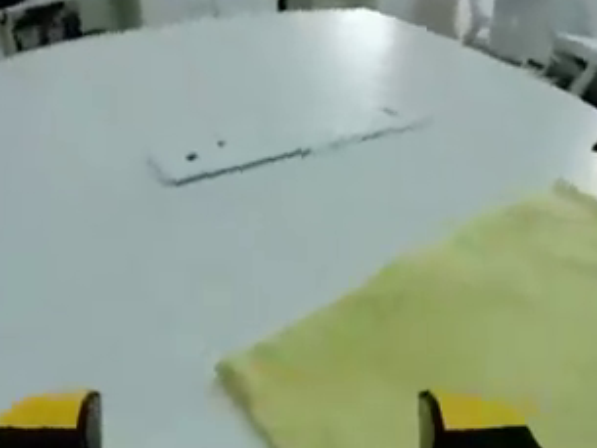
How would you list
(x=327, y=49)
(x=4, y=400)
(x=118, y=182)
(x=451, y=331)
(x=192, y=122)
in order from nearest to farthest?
1. (x=4, y=400)
2. (x=451, y=331)
3. (x=118, y=182)
4. (x=192, y=122)
5. (x=327, y=49)

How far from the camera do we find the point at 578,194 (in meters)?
0.336

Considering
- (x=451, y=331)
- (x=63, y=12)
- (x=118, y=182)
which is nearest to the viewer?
(x=451, y=331)

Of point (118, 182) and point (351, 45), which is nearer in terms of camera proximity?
point (118, 182)

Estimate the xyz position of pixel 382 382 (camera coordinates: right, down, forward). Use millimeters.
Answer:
(41, 75, 185)

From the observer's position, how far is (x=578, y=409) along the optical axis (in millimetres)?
170

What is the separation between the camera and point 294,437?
0.161 meters

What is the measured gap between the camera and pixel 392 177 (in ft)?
1.106

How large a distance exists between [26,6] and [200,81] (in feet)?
5.811

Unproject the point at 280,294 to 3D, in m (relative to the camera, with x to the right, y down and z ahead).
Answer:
(-0.010, 0.039, 0.229)

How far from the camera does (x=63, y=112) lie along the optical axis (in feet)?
1.330

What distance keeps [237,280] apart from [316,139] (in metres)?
0.185

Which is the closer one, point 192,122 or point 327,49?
point 192,122

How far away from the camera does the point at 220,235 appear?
263mm

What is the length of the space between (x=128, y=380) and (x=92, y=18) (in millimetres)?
4578

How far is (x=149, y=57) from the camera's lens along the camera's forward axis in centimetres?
56.7

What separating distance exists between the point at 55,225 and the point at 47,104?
259 millimetres

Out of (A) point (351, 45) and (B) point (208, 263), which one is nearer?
(B) point (208, 263)

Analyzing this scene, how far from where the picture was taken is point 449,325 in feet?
0.693

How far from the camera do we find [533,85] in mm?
624

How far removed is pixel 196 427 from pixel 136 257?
4.67 inches

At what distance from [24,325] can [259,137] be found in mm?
252

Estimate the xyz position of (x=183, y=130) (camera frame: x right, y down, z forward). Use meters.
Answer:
(-0.108, -0.089, 0.376)
